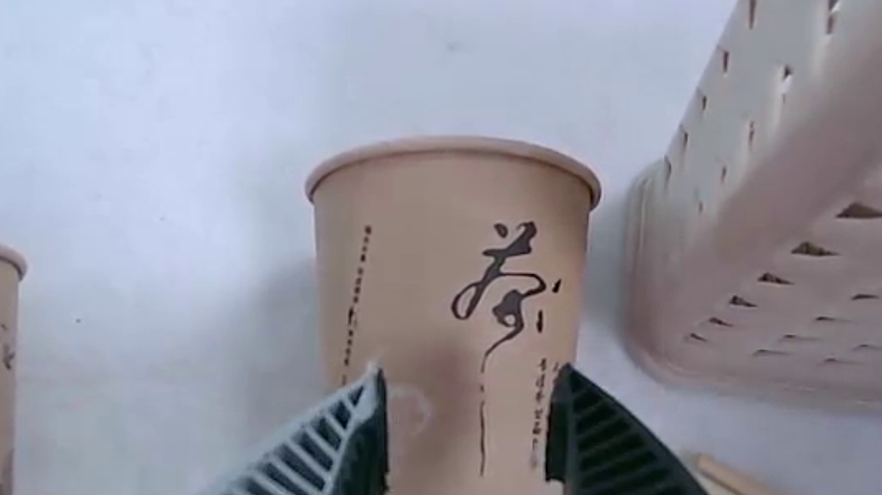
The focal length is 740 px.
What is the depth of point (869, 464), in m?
0.200
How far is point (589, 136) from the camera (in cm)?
23.7
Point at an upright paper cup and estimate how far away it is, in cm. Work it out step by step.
Position in the image: (452, 271)
Opposite edges: (322, 349), (576, 349)
Apparent span = 576 − 322 = 254 px
Physical span ≈ 5.2 cm
Depth = focal length × physical span ÷ apparent span = 740 × 5.2 ÷ 254 = 15.1 cm
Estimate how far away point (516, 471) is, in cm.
14.0
